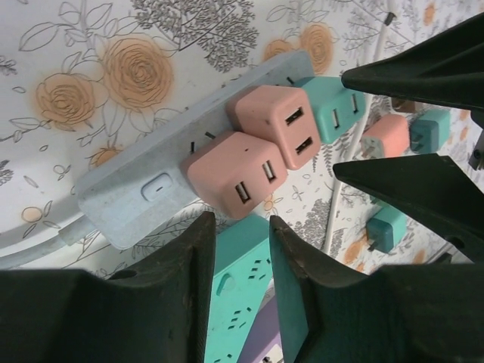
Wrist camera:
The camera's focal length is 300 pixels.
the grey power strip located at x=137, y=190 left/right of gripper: Left.
